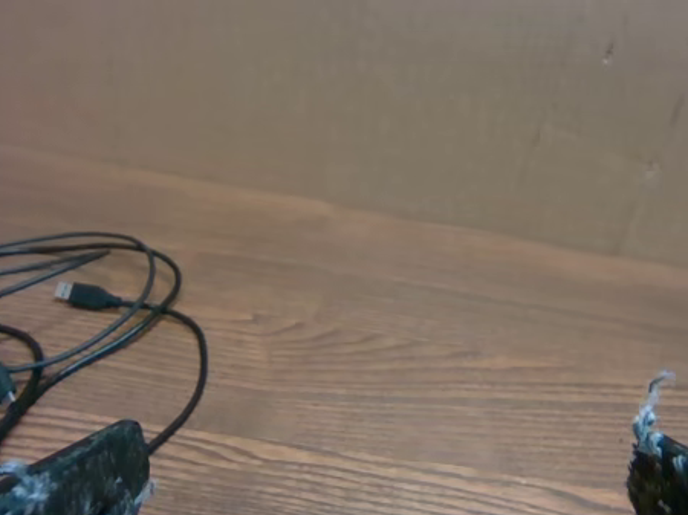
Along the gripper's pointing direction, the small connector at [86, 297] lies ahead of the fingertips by 25 centimeters.
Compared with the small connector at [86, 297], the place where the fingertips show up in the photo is lower.
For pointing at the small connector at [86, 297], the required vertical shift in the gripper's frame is down.
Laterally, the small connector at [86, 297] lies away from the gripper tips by 23 centimeters to the left.
